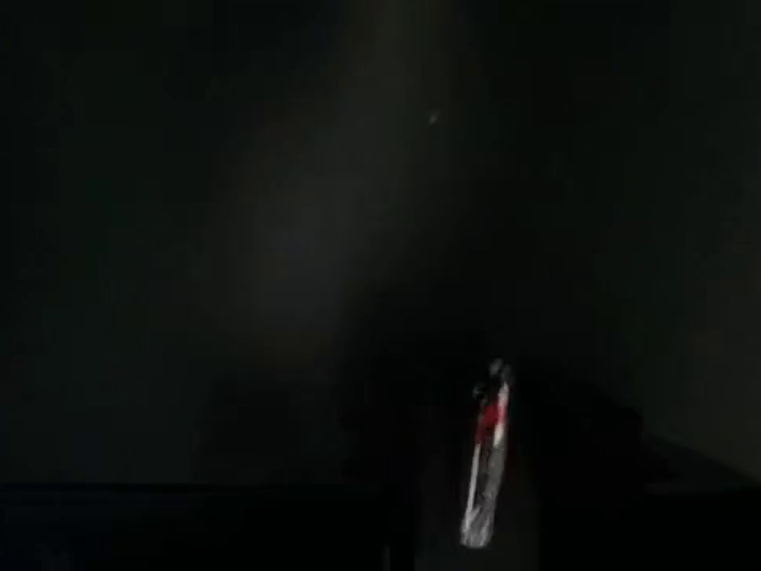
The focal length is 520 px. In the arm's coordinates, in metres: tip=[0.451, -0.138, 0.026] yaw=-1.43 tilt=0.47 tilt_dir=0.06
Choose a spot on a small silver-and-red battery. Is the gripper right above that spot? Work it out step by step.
Small silver-and-red battery: pixel (482, 452)
Going straight down, the gripper lands at: (455, 368)
Gap right in the picture ≈ 0.006 m
Gap up in the picture ≈ -0.021 m
Picture right, in the arm's axes = (cos(yaw), sin(yaw)) = (cos(-1.43), sin(-1.43)) = (0.140, -0.990)
Picture up, in the arm's axes = (-sin(yaw), cos(yaw)) = (0.990, 0.140)
Move = gap right × picture right + gap up × picture up = 0.006 × (0.140, -0.990) + (-0.021) × (0.990, 0.140) = (-0.020, -0.009) m
Goal = tip + move = (0.451, -0.138) + (-0.020, -0.009) = (0.431, -0.147) m
Length of the move = √((-0.020)² + (-0.009)²) = 0.022 m
Lined up (within 0.02 m)? 0.022 ≥ 0.02, so no
